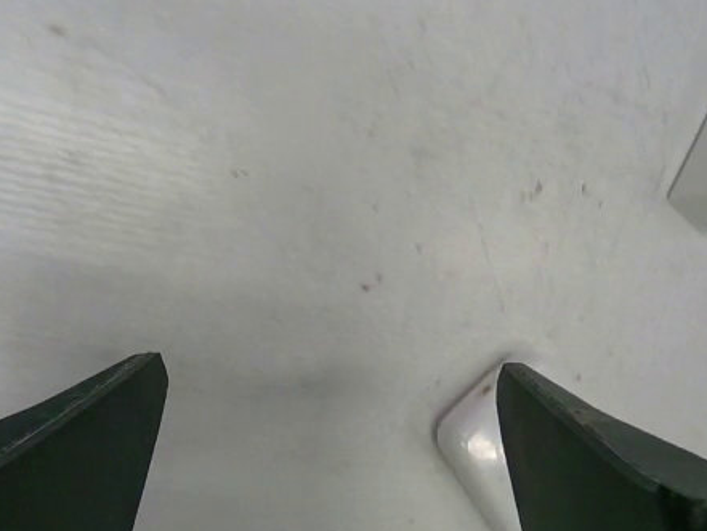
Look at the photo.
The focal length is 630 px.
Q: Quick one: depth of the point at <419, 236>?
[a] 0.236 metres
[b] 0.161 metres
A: a
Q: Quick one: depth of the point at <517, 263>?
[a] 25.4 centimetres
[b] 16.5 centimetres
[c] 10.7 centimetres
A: a
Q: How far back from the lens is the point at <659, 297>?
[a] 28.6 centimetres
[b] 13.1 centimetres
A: a
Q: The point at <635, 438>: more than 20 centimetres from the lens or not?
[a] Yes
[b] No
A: b
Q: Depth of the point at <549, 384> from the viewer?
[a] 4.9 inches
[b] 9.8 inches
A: a
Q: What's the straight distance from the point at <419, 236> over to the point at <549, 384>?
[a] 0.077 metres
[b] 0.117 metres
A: b
